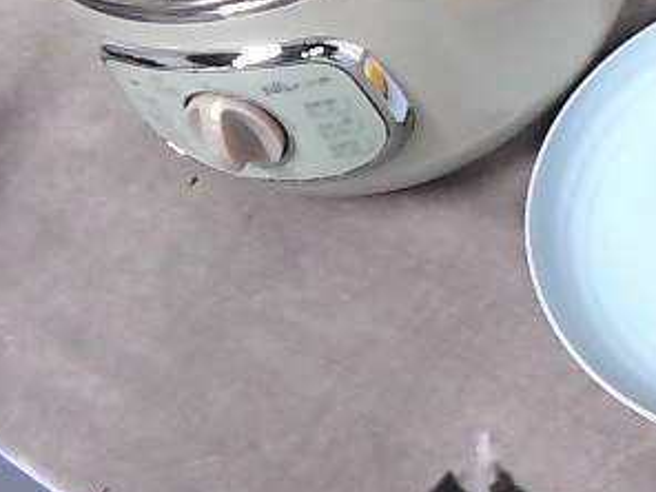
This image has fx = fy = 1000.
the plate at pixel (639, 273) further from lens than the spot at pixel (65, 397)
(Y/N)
N.
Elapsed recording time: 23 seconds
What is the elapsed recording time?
The elapsed recording time is 23 seconds.
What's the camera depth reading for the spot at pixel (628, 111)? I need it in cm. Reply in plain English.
Relative to the camera, the spot at pixel (628, 111) sits at a depth of 40.7 cm.
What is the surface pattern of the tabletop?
Mottled, with subtle blotches
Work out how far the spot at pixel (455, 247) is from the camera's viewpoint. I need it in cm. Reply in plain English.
The estimated depth of the spot at pixel (455, 247) from the camera is 42.6 cm.
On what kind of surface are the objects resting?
A greyish tabletop
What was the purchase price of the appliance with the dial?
The purchase price of the appliance cannot be determined from the photo.
